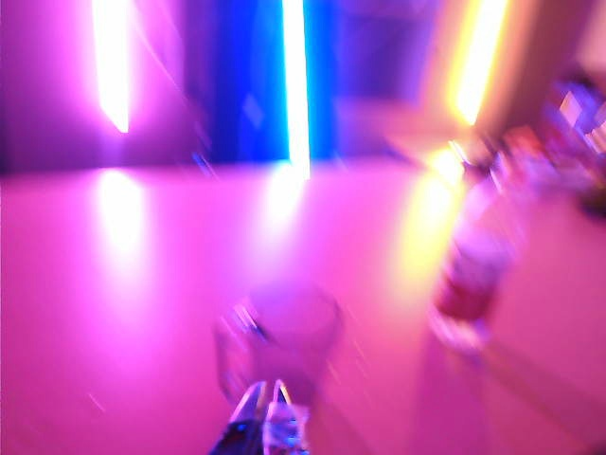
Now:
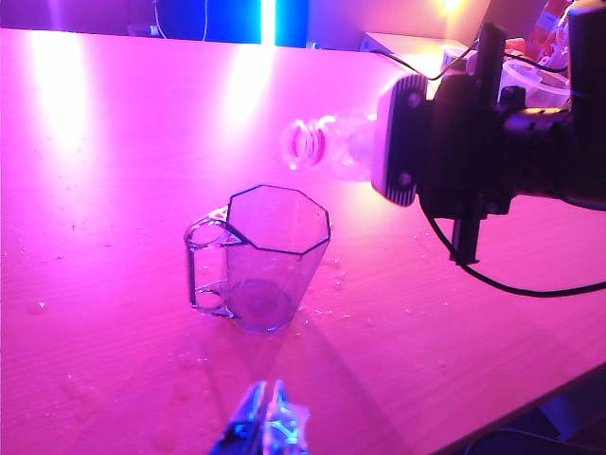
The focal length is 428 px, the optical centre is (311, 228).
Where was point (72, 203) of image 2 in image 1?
[127, 308]
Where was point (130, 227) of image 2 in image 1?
[174, 325]
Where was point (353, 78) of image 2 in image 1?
[371, 179]
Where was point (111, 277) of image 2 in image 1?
[157, 369]
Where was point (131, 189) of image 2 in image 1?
[175, 292]
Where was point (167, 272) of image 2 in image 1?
[203, 363]
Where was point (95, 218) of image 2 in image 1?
[145, 319]
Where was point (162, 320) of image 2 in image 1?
[198, 406]
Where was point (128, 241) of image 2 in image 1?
[172, 337]
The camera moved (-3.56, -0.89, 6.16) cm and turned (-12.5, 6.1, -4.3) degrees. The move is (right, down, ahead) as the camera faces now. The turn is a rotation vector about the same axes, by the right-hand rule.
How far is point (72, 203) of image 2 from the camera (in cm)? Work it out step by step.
In image 1: (127, 308)
Lens distortion: small
Without the rotation = (127, 308) rotated by (12.5, -6.1, 4.3) degrees = (71, 199)
Disparity in y = 199 - 203 = -4 px, too small to triangulate
Depth ~ 42.3 cm
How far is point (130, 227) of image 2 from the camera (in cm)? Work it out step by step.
In image 1: (174, 325)
Lens distortion: small
Without the rotation = (174, 325) rotated by (12.5, -6.1, 4.3) degrees = (122, 220)
Disparity in x = 122 - 130 = -8 px, too small to triangulate
Depth ~ 41.6 cm
